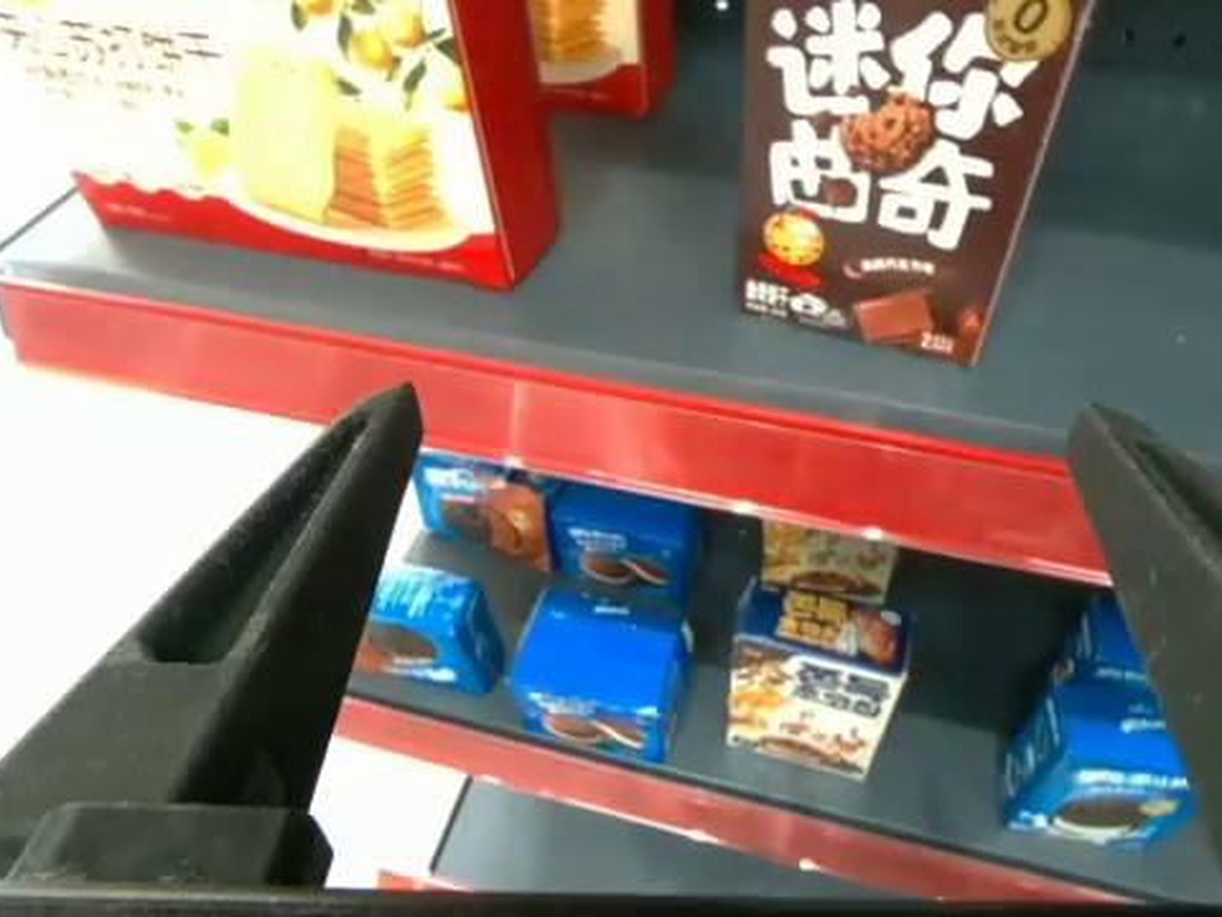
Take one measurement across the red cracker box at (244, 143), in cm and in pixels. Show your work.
Physical size ~ 18.4 cm
Edges: (70, 143), (548, 143)
Size in the image = 548 - 70 = 478 px
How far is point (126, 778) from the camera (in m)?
0.067
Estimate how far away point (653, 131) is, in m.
0.383
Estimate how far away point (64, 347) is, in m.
0.337
